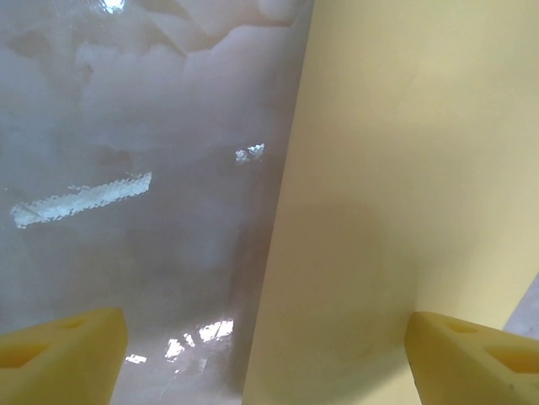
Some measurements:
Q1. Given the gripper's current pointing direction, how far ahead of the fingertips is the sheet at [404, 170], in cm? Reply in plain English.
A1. 3.1 cm.

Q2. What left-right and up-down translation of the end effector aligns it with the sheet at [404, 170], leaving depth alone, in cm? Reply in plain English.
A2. The offset is 4.4 cm to the right and 3.6 cm up.

